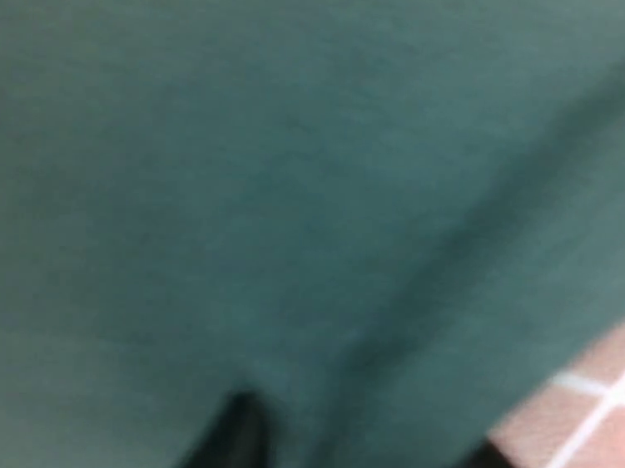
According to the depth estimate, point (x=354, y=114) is 0.089 m from the camera.
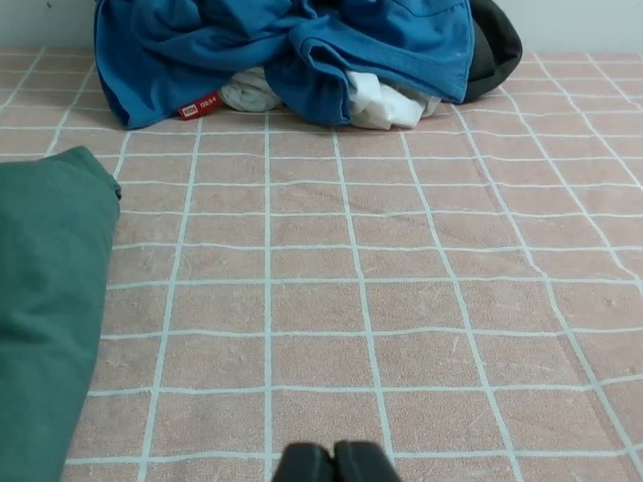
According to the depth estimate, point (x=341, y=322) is 0.398 m from the camera.
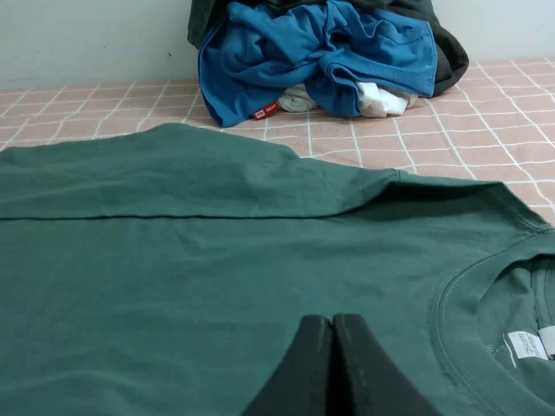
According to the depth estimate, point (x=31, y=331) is 0.345 m from the camera.
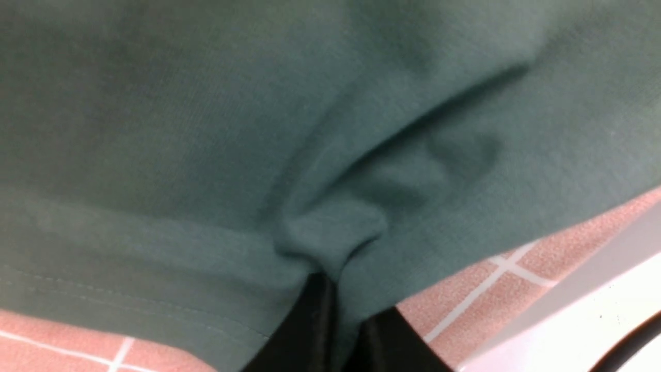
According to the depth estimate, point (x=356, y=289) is 0.100 m from the camera.
